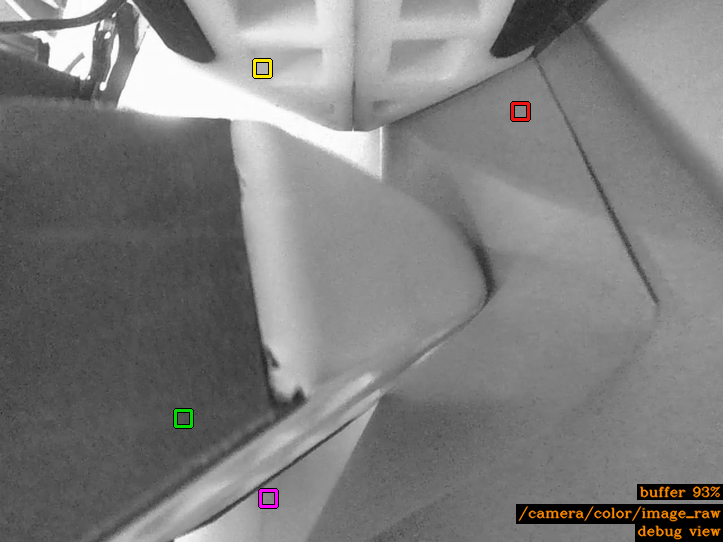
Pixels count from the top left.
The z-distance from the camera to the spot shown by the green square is 41mm.
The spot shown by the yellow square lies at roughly 70mm from the camera.
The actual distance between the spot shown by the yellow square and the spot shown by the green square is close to 54mm.
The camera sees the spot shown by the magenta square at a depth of 108mm.
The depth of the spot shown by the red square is 65mm.
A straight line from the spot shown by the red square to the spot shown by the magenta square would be 101mm long.
